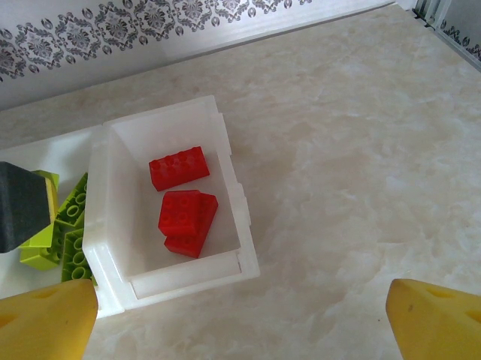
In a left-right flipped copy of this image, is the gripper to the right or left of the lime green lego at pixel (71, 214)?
left
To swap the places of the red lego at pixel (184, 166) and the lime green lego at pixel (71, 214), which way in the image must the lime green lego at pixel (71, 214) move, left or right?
right
